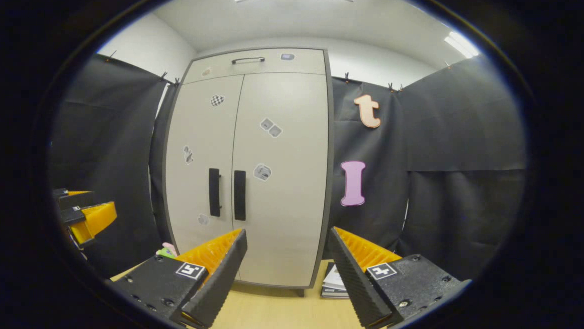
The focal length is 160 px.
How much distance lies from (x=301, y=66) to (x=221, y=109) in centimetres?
28.4

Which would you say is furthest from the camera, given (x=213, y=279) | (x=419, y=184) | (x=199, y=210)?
(x=419, y=184)

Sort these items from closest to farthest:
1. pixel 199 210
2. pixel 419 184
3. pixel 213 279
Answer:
pixel 213 279
pixel 199 210
pixel 419 184

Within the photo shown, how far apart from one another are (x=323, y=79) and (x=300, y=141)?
0.231 meters

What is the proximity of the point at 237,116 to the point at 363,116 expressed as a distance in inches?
33.21

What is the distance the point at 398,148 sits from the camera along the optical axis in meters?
0.906

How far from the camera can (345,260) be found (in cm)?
9.2

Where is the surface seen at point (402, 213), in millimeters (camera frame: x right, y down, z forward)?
(778, 381, 883)

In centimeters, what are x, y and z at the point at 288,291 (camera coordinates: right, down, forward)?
(-1.0, 64.9, 50.9)

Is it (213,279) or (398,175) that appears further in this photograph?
(398,175)

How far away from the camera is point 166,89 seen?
32.82 inches

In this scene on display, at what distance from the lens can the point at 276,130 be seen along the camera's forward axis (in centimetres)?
40.7

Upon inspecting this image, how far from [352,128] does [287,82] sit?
0.661 meters

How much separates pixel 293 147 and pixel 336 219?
0.730 meters

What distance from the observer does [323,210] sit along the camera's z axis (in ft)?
1.322

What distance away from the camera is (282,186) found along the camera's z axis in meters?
0.404

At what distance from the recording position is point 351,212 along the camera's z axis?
919 mm

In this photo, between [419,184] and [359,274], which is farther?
[419,184]

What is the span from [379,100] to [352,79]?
0.260 metres

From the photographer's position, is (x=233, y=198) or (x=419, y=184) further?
(x=419, y=184)

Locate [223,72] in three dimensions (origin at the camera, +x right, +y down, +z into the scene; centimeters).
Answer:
(-22.2, -34.7, 41.3)

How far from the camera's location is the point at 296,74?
16.23 inches

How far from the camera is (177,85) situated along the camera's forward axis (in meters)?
0.875
